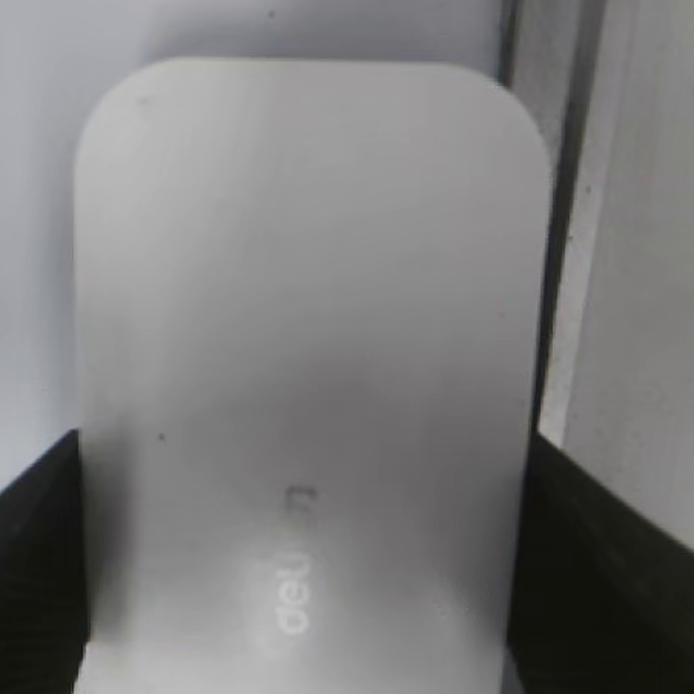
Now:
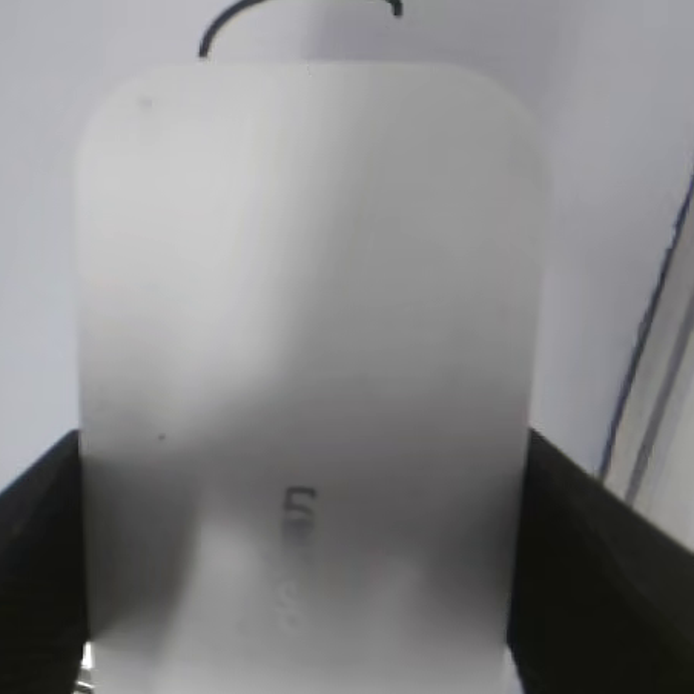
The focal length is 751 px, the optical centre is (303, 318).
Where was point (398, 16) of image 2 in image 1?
out of view
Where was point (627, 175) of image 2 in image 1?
out of view
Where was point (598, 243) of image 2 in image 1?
out of view
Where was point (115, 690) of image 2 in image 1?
moved
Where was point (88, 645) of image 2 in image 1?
moved
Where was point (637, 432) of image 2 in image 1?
[555, 110]
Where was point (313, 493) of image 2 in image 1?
moved
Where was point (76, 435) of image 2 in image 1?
on the gripper
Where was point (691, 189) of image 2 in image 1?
out of view
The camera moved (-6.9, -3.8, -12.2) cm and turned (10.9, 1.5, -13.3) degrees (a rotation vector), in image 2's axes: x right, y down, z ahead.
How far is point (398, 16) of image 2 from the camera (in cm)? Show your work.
In image 1: out of view, so can't triangulate
Depth: about 24.6 cm
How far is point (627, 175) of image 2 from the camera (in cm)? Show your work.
In image 1: out of view, so can't triangulate
Depth: about 24.5 cm
